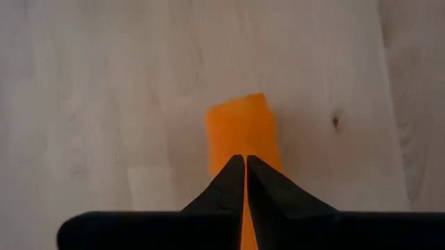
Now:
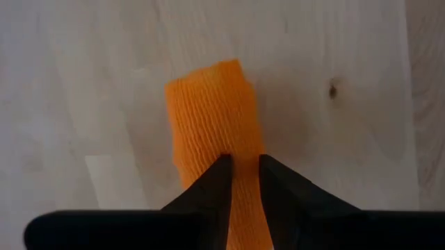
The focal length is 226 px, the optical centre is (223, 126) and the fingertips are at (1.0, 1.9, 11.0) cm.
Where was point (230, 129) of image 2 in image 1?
[255, 148]
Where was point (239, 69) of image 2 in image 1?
[264, 100]
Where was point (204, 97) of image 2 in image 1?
[235, 121]
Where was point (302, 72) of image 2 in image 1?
[311, 105]
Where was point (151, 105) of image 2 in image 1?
[190, 127]
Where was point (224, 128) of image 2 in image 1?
[251, 147]
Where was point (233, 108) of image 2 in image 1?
[258, 131]
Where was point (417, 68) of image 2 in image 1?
[398, 106]
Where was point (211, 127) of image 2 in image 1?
[240, 146]
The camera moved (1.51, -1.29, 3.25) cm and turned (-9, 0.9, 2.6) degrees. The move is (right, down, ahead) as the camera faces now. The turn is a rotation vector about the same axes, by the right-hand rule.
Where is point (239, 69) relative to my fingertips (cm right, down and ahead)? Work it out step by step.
Match in image 1: (264, 100)
Lens distortion: small
With the camera's turn undone = (264, 100) rotated by (9, -0.9, -2.6) degrees = (260, 61)
Shift in x = 260 - 239 = 21 px
Pixels from centre = 260 - 223 = 37 px
Depth = (focal length × move right - pixels from centre × move ahead) / shift = (226 × 1.51 - 37 × 3.25) / 21 = (341.26 - 120.25) / 21 = 221.01 / 21 = 10.5 cm
Right of the camera = (x - centre x) × depth / focal length = (239 - 223) × 10.5 / 226 = 0.7 cm
Down from the camera = (y - centre y) × depth / focal length = (69 - 126) × 10.5 / 226 = -2.6 cm
From the fingertips = (right, down, depth) - fingertips = (0.7, -2.6, 10.5) - (1.0, 1.9, 11.0) = (-0.3, -4.5, -0.5) cm
Between the fingers? no
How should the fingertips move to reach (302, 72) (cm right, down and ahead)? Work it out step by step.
Match in image 1: (311, 105)
Lens distortion: small
With the camera's turn undone = (311, 105) rotated by (9, -0.9, -2.6) degrees = (308, 65)
Shift in y = 65 - 72 = -7 px, too small to triangulate
Depth ≈ 11.9 cm
Right of the camera = (x - centre x) × depth / focal length = (302 - 223) × 11.9 / 226 = 4.2 cm
Down from the camera = (y - centre y) × depth / focal length = (72 - 126) × 11.9 / 226 = -2.8 cm
From the fingertips = (right, down, depth) - fingertips = (4.2, -2.8, 11.9) - (1.0, 1.9, 11.0) = (3.2, -4.7, 0.9) cm
Between the fingers? no
